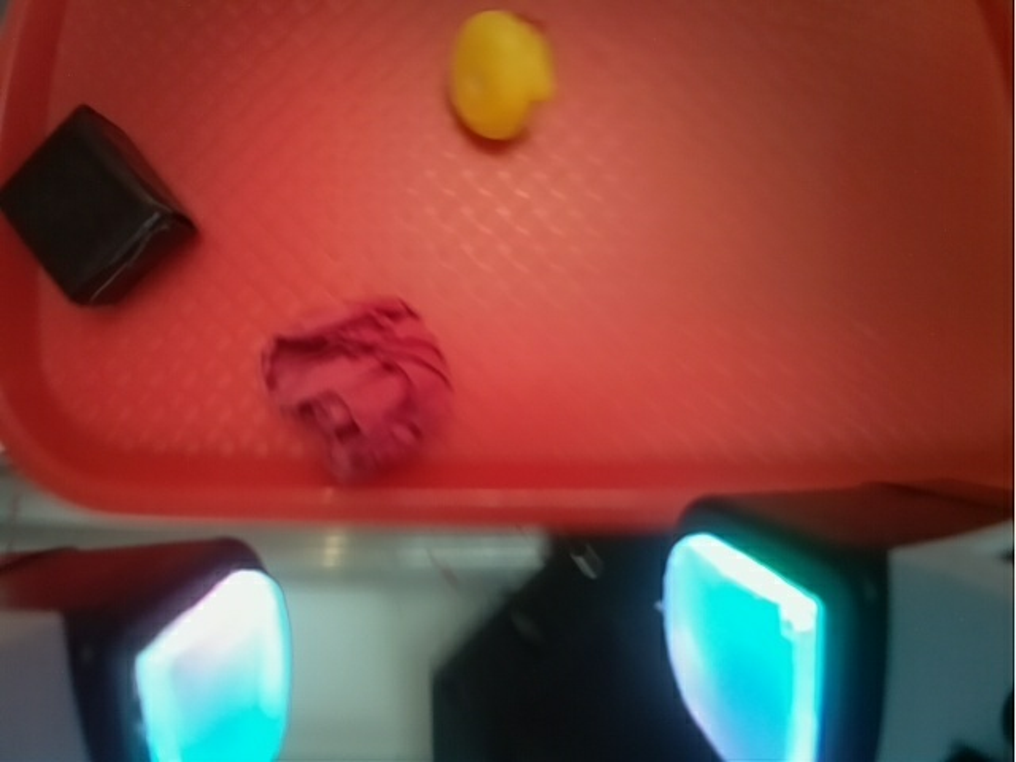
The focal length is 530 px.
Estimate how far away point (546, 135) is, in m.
0.172
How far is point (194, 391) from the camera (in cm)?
17.5
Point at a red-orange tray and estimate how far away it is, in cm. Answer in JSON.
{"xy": [761, 316], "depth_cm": 17.6}
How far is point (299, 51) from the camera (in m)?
0.170
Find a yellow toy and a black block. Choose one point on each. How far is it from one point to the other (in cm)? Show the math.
Yellow toy: pixel (499, 72), depth ≈ 14.8 cm
Black block: pixel (94, 202), depth ≈ 15.0 cm
Difference in the image plane ≈ 12.8 cm
Depth difference = 15.0 - 14.8 = 0.2 cm
Straight-line distance = √(difference in the image plane² + depth difference²) = √(12.8² + 0.2²) = 12.8 cm
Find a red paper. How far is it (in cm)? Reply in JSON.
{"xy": [357, 384], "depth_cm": 13.3}
